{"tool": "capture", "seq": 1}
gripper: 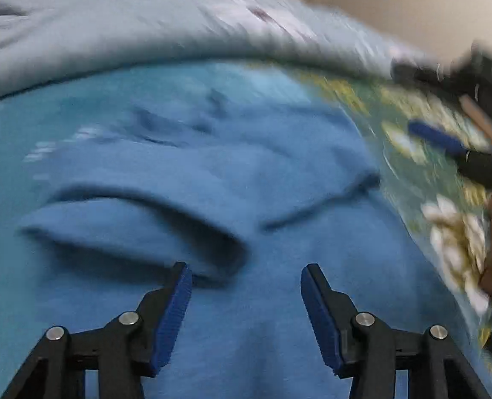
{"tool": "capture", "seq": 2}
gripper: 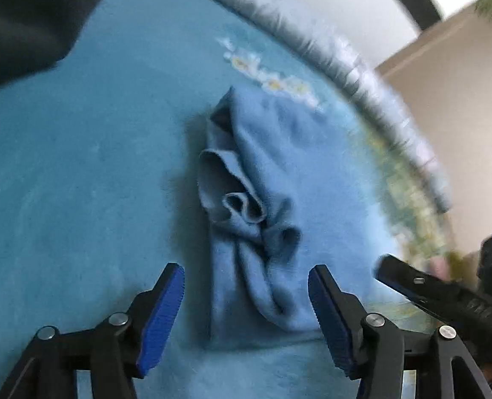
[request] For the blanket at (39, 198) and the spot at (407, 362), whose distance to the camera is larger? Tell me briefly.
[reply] The blanket at (39, 198) lies farther out.
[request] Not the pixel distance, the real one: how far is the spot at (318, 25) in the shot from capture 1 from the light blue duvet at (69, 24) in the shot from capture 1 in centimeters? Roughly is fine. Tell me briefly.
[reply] About 51 centimeters, straight-line.
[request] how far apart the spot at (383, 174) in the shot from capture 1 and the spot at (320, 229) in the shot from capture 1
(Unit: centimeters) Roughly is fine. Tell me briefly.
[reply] Close to 14 centimeters.
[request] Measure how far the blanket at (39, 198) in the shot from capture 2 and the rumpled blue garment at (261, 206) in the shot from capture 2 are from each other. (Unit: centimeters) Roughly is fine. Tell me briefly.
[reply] My estimate is 14 centimeters.
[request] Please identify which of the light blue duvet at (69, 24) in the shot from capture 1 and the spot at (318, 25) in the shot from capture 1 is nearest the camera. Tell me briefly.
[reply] Pretty sure it's the light blue duvet at (69, 24) in the shot from capture 1.
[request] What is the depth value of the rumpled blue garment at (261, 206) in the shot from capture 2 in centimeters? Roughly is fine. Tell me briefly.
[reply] 17 centimeters or so.
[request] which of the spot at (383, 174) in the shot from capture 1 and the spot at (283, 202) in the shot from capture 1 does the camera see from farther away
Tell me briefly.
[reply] Farther: the spot at (383, 174) in the shot from capture 1
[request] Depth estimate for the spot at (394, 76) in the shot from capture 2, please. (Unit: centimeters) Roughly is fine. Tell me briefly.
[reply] The camera is 296 centimeters from the spot at (394, 76) in the shot from capture 2.
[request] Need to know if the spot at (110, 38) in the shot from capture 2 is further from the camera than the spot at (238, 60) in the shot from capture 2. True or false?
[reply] False.
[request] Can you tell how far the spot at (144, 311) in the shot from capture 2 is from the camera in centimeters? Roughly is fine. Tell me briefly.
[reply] The spot at (144, 311) in the shot from capture 2 sits about 8 centimeters away.
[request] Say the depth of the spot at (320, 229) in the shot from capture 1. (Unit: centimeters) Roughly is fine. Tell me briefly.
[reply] 22 centimeters.
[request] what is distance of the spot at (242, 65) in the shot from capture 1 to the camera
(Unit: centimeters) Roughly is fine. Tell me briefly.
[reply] Estimated at 40 centimeters.
